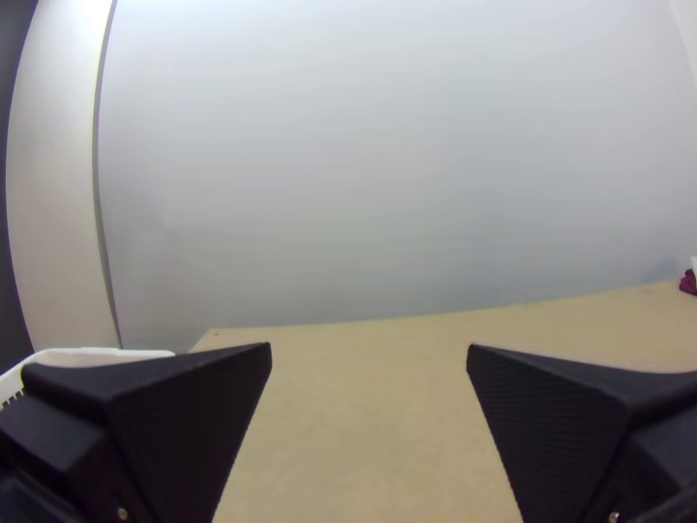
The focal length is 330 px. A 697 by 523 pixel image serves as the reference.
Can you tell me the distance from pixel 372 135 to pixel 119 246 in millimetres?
649

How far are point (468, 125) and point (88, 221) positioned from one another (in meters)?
0.946

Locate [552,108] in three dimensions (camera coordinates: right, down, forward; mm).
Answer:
(455, -351, 597)

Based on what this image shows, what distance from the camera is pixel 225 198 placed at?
0.656m

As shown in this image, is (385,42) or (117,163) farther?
(117,163)

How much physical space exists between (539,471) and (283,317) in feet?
2.224

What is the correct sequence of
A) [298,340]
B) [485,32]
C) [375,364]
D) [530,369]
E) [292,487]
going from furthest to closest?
[485,32], [298,340], [375,364], [292,487], [530,369]

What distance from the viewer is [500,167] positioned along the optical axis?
63.3 cm

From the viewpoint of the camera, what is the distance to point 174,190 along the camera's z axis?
2.143 feet

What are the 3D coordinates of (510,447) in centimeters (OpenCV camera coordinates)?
(4.4, 5.2, 7.4)

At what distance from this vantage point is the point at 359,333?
46.2 cm

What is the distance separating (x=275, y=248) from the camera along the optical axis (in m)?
0.677

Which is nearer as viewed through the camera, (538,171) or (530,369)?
(530,369)

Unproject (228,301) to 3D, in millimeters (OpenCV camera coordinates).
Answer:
(-265, 87, 703)

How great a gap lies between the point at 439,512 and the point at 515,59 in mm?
799

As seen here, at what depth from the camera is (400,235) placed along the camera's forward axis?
0.669 metres

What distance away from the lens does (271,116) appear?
0.618 metres

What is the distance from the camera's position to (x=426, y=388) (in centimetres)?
32.0

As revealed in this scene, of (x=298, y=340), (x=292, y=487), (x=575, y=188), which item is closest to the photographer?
(x=292, y=487)

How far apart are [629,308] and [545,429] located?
57.3 cm

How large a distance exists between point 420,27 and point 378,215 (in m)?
0.421

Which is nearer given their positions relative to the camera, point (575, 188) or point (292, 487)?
point (292, 487)

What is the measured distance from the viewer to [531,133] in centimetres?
61.3
